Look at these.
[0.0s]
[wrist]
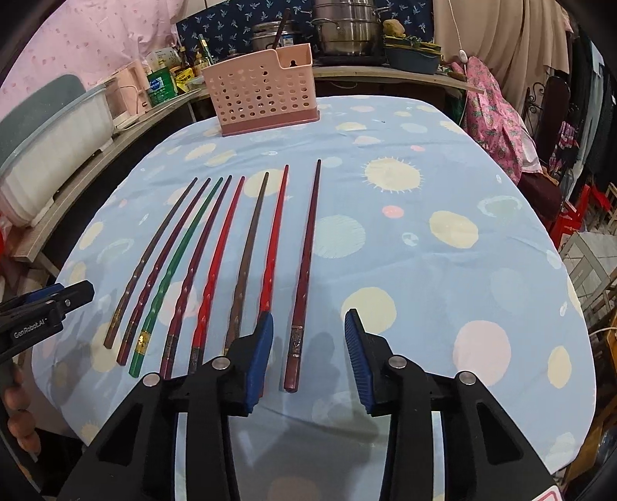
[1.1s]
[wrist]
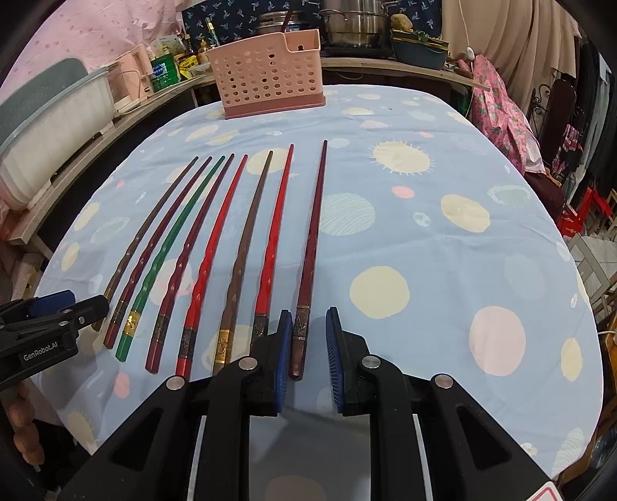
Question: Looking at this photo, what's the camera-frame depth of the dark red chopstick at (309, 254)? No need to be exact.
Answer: roughly 158 mm

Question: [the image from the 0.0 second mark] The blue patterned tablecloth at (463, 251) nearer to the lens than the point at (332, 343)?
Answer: no

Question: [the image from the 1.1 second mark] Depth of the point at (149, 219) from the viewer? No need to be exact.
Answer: roughly 209 mm

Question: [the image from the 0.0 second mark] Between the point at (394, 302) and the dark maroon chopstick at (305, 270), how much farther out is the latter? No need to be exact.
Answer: roughly 25 mm

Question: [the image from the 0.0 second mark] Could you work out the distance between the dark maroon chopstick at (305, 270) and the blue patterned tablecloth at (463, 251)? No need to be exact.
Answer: roughly 129 mm

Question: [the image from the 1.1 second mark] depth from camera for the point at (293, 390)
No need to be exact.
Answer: roughly 109 mm

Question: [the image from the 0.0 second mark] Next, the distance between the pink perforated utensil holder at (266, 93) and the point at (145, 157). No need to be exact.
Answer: roughly 338 mm

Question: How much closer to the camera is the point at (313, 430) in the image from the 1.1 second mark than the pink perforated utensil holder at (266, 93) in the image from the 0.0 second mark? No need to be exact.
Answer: 230 mm

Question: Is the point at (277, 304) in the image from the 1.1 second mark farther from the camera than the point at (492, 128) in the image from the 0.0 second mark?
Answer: no

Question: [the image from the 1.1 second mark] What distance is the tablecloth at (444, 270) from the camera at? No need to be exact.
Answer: roughly 140 mm

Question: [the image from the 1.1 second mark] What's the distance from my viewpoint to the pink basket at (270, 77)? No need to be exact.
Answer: roughly 307 mm

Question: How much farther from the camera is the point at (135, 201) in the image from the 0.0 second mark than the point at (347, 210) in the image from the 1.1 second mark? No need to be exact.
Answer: 116 mm

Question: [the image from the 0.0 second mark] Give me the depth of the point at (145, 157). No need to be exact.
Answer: roughly 431 mm

